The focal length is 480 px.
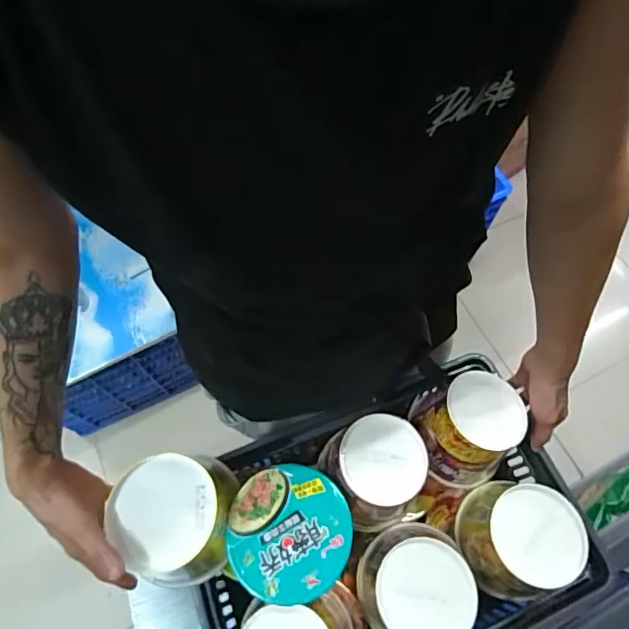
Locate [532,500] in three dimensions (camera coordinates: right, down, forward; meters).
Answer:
(0.248, 0.210, 0.549)

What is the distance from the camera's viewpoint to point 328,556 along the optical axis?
514 mm

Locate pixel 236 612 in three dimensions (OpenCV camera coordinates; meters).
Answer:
(-0.098, 0.375, 0.621)

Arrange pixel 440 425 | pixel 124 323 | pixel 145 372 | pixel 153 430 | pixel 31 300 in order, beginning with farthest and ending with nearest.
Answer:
pixel 153 430 > pixel 145 372 > pixel 124 323 > pixel 440 425 > pixel 31 300

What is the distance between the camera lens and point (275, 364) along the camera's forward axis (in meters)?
0.455

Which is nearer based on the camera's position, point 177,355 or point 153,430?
point 177,355

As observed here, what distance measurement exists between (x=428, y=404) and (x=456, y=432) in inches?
2.69

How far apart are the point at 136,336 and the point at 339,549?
73.9cm

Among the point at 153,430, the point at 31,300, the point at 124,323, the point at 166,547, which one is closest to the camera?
the point at 31,300

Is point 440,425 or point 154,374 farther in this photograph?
point 154,374

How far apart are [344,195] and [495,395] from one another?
0.408 m

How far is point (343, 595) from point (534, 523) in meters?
0.244

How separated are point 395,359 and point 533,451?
0.948 feet

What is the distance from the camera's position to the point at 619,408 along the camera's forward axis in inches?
74.69

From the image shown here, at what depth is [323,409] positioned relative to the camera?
609 millimetres

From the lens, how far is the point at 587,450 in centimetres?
183.7

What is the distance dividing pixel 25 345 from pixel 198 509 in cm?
23.7

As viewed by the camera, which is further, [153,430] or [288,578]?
[153,430]

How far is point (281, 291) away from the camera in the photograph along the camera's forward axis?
38.4 centimetres

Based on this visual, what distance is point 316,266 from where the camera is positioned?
0.370m

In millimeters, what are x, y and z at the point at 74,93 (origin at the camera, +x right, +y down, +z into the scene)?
(-106, -98, 212)

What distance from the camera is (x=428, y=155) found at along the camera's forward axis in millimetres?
290

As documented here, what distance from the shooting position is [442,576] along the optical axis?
0.517 meters
